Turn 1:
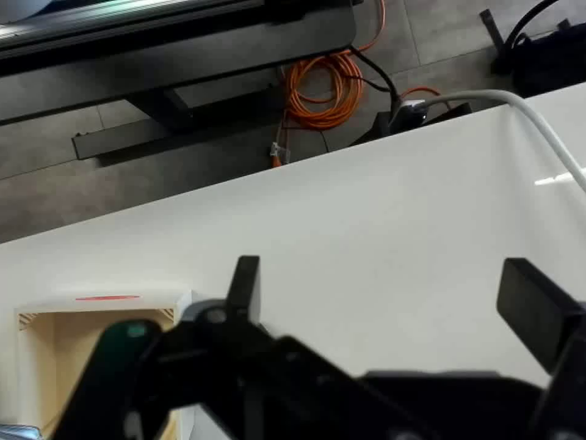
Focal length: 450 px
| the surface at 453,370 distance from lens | 45 centimeters |
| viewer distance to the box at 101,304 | 37 centimeters |
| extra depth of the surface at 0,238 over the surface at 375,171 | 83 centimeters |
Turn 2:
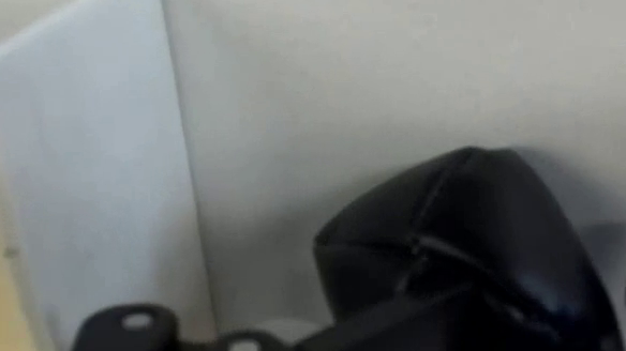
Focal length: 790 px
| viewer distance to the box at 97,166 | 15 centimeters |
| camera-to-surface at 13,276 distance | 13 centimeters |
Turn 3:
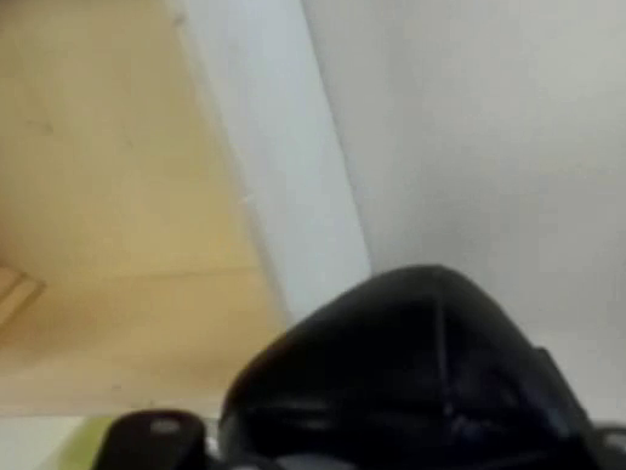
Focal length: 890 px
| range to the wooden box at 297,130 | 22 centimeters |
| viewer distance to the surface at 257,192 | 19 centimeters |
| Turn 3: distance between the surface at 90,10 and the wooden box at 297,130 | 7 centimeters |
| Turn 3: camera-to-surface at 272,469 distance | 12 centimeters |
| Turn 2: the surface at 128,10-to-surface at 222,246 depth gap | 4 centimeters |
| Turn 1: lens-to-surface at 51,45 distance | 41 centimeters |
